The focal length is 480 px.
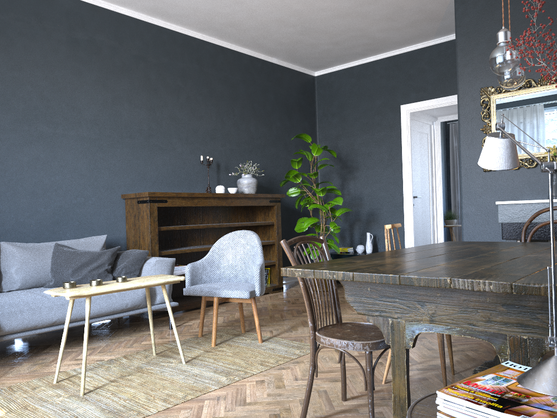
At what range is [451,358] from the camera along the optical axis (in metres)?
2.67

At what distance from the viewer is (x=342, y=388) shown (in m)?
2.34

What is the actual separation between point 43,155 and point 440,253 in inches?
136

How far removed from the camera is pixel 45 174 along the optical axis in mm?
4141

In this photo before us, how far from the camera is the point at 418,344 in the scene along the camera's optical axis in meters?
3.32

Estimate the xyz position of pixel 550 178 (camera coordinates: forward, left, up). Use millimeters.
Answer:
(1028, -579, 81)

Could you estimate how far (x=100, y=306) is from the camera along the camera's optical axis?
11.4 feet

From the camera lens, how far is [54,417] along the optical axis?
2271mm

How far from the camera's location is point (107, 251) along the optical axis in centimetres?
381

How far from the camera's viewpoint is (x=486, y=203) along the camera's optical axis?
445 cm

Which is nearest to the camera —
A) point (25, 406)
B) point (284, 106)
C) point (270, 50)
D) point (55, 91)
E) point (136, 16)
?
point (25, 406)

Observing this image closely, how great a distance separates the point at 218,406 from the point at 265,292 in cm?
323

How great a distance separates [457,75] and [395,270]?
11.9 feet

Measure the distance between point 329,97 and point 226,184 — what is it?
7.42ft

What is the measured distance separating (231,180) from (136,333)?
241cm

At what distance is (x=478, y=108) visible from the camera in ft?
14.7

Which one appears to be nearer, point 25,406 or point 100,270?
point 25,406

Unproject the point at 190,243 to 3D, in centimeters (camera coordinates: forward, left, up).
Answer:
(525, 96, -29)

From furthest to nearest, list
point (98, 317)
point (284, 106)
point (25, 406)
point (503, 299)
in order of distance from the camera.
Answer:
point (284, 106) → point (98, 317) → point (25, 406) → point (503, 299)

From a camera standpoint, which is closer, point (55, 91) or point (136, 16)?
point (55, 91)

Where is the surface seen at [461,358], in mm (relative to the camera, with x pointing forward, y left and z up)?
(2976, -1129, -874)

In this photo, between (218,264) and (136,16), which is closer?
(218,264)

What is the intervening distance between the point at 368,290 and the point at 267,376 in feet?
4.13
